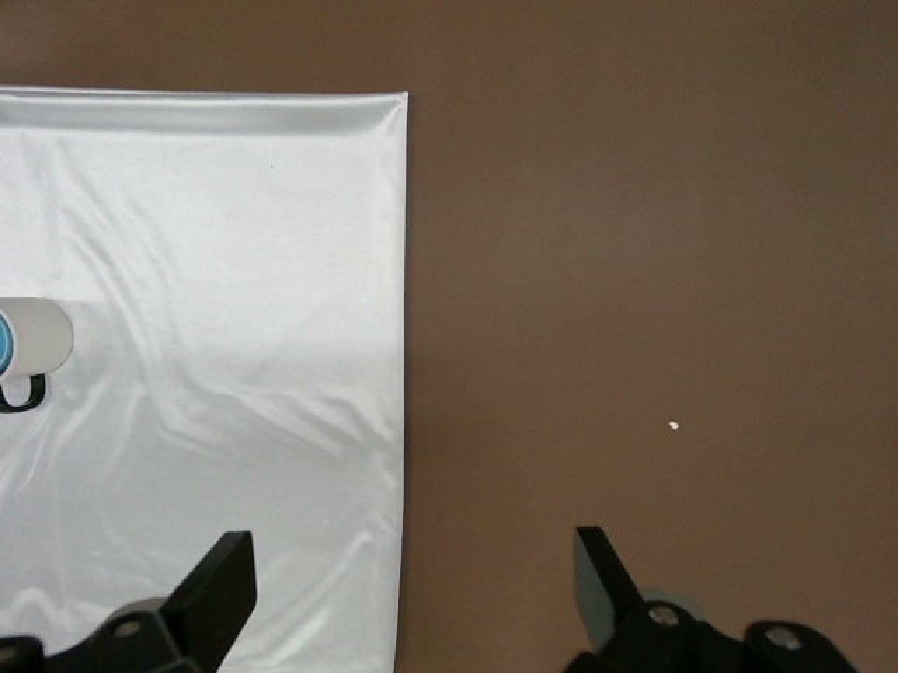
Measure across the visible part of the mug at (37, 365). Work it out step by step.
Real span ≈ 12.7 cm
Edges: (37, 297), (37, 405)
Apparent span = 405 - 297 = 108 px
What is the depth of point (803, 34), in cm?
55.7
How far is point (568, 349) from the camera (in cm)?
59.8
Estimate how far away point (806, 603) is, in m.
0.612
